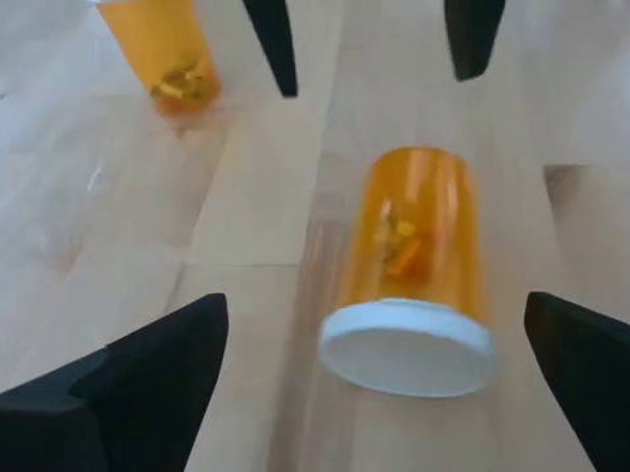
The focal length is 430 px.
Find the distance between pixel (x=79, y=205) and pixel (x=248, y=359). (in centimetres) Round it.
~11 centimetres
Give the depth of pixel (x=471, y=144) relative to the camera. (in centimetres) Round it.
18 centimetres or so.
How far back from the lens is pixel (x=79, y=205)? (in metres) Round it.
Roughly 0.20 metres from the viewpoint.
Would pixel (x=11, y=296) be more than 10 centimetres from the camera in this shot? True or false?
true
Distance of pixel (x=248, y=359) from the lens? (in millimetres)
The camera is 140 millimetres from pixel (x=248, y=359).
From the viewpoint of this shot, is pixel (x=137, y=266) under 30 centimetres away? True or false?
true
